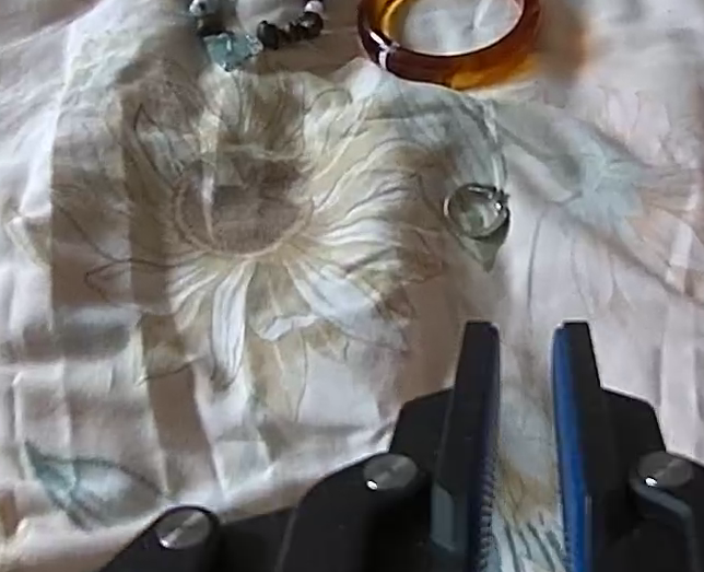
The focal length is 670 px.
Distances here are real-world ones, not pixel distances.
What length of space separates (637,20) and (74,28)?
248mm

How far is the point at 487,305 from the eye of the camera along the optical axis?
8.27 inches

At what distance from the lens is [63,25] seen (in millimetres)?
262

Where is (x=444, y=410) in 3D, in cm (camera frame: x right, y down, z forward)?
(1.3, 1.9, 9.9)

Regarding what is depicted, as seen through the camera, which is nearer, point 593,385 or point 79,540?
point 593,385

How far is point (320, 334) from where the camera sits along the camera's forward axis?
7.95 inches

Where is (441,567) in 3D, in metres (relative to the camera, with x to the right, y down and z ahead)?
(0.009, 0.034, 0.076)

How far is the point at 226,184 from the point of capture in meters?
0.227

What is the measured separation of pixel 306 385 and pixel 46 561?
93 millimetres

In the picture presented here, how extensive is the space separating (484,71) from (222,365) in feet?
0.480

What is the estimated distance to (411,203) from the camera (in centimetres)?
22.3

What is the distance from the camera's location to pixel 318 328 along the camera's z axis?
0.203 metres

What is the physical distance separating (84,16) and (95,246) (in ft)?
0.394

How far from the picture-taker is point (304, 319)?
0.205 metres

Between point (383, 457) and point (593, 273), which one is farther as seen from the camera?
point (593, 273)

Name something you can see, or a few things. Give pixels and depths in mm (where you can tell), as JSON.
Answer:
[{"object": "floral cover", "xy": [273, 261], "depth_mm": 216}, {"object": "amber bangle", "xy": [450, 18]}, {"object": "small ring", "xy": [478, 209]}]

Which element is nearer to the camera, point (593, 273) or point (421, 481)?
point (421, 481)

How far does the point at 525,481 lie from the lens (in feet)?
0.607
